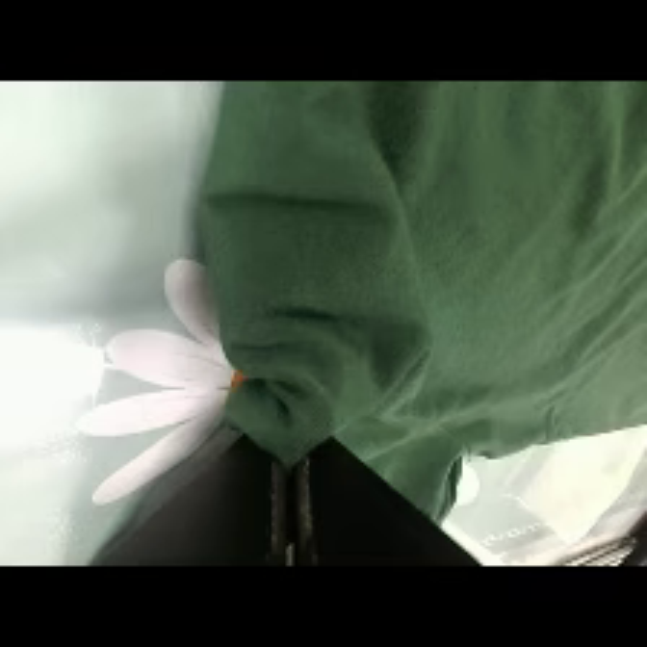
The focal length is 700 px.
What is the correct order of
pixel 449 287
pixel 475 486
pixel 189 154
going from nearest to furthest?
1. pixel 189 154
2. pixel 449 287
3. pixel 475 486

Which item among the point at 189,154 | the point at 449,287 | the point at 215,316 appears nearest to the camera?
the point at 189,154

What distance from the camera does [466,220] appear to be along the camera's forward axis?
0.686 ft

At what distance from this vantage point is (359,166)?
160 mm

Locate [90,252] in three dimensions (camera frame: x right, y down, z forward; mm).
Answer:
(-43, -17, 141)

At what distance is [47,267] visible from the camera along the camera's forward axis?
13.7 cm

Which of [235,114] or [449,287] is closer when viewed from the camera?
[235,114]

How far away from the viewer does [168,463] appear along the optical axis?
19.4 cm

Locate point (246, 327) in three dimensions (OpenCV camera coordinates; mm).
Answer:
(-12, -2, 156)

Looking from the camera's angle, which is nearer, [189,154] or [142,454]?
[189,154]

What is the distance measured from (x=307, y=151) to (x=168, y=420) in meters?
0.08

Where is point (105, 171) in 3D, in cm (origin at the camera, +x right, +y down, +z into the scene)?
(-3.7, -3.1, 13.3)

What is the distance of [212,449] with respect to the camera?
0.20 metres

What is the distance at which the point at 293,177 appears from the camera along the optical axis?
0.504 feet

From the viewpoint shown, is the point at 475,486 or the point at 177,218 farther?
the point at 475,486

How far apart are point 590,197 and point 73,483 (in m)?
0.19

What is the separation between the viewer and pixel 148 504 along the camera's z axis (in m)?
0.20

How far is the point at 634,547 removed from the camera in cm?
77.7

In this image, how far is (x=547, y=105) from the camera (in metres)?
0.20

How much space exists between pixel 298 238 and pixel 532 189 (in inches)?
3.96

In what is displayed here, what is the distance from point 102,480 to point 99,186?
0.08 m

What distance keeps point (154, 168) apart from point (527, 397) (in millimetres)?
214
